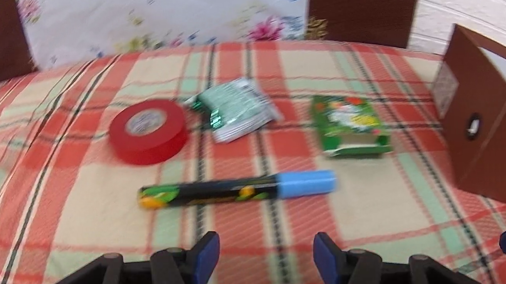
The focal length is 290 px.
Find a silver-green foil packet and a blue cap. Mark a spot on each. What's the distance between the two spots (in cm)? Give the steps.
Silver-green foil packet: at (238, 108), depth ≈ 23.4 cm
Blue cap: at (293, 184), depth ≈ 19.2 cm
Gap across the image ≈ 7.4 cm
Depth gap = 23.4 - 19.2 = 4.2 cm
Distance = √(gap across the image² + depth gap²) = √(7.4² + 4.2²) = 8.5 cm
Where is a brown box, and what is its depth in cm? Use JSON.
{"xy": [499, 162], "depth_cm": 17.8}
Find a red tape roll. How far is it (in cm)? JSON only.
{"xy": [148, 132], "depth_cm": 21.8}
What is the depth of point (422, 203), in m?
0.202
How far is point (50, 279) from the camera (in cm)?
13.8
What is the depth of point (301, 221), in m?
0.186
